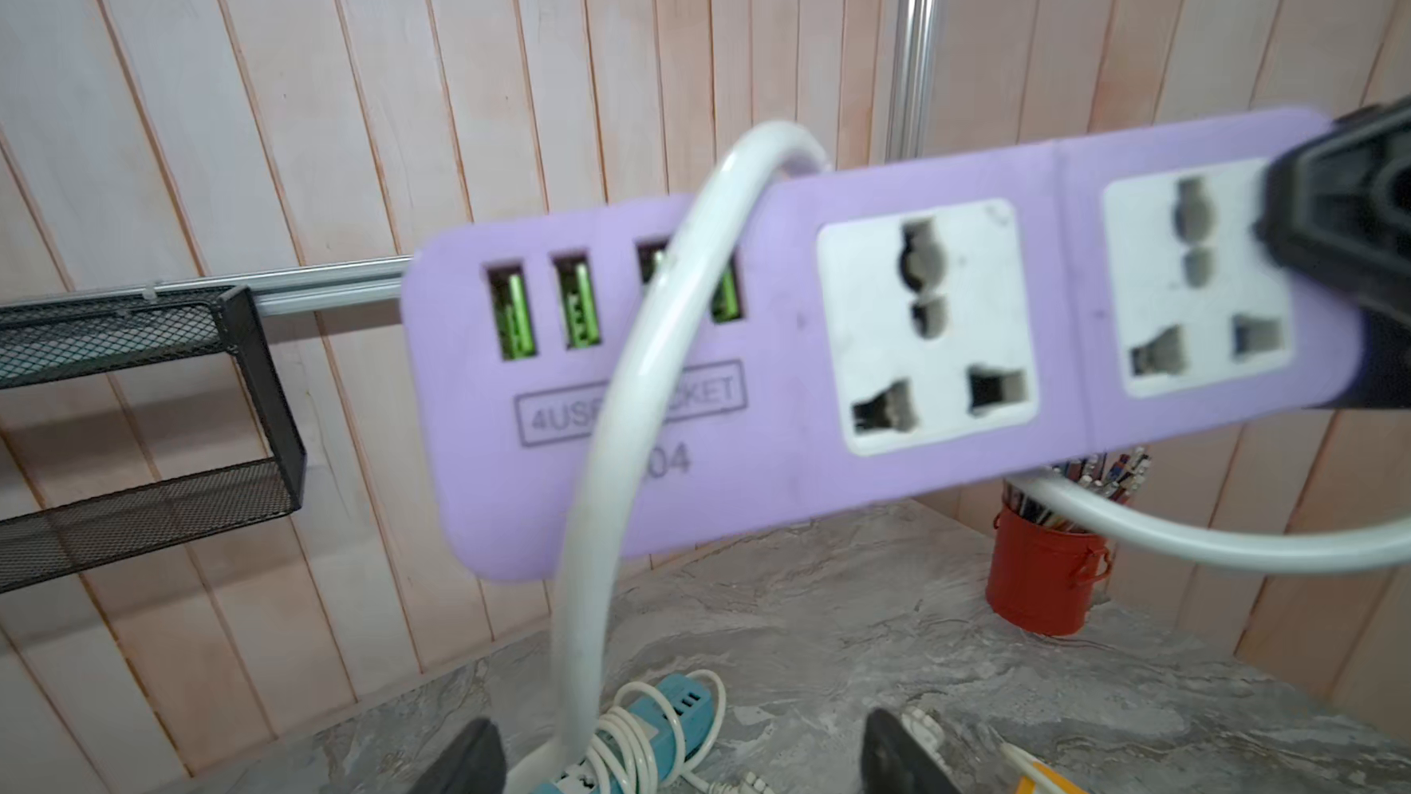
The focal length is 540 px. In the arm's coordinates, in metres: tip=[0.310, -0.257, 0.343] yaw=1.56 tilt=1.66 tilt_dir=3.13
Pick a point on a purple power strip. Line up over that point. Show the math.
Purple power strip: at (757, 373)
Going straight down, the gripper lands at: (681, 734)
Offset right in the picture ≈ 0.015 m
Offset up in the picture ≈ 0.009 m
Picture right, in the arm's axes = (cos(yaw), sin(yaw)) = (cos(1.56), sin(1.56)) = (0.011, 1.000)
Picture up, in the arm's axes = (-sin(yaw), cos(yaw)) = (-1.000, 0.011)
Move = offset right * picture right + offset up * picture up = 0.015 * (0.011, 1.000) + 0.009 * (-1.000, 0.011) = (-0.009, 0.015) m
Goal = tip + move = (0.310, -0.257) + (-0.009, 0.015) = (0.301, -0.242) m
Length of the move = sqrt((-0.009)^2 + 0.015^2) = 0.017 m
Lined up before moving (within 0.02 m)? 0.017 < 0.02, so yes
